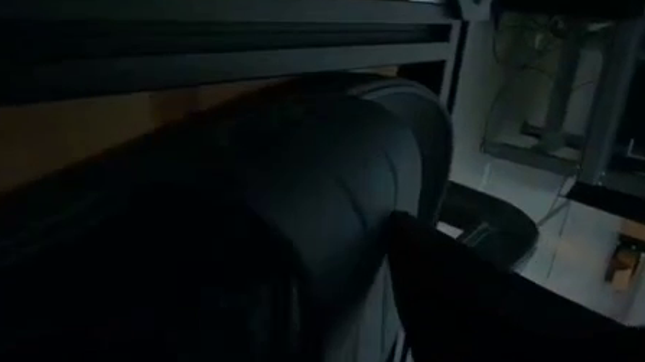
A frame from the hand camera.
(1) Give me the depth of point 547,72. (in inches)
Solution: The camera is 99.7 inches from point 547,72.
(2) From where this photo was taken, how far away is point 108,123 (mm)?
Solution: Point 108,123 sits about 110 millimetres away.
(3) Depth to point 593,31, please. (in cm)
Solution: It's 221.7 centimetres away.
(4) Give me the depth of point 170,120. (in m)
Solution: Point 170,120 sits about 0.122 metres away.
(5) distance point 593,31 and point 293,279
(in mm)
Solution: 2584 millimetres or so.
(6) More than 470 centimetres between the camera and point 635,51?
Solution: no
